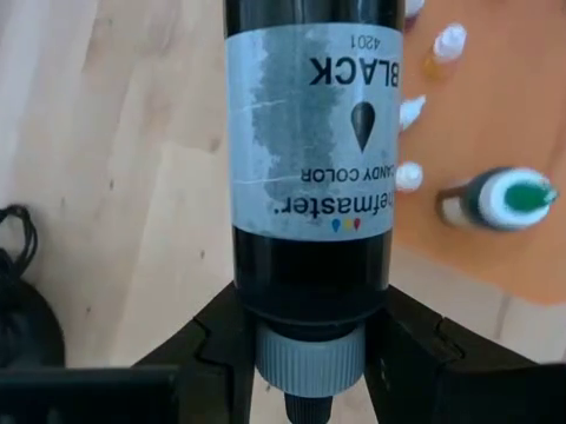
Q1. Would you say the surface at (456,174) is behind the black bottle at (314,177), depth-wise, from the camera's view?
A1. yes

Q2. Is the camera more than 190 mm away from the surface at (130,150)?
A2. yes

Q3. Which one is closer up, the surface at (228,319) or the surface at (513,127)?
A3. the surface at (228,319)

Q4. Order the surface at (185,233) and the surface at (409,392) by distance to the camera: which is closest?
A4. the surface at (409,392)

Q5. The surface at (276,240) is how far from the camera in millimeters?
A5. 74 mm

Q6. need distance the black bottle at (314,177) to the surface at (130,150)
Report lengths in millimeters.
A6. 290 mm

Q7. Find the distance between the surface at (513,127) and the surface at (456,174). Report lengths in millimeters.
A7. 50 mm

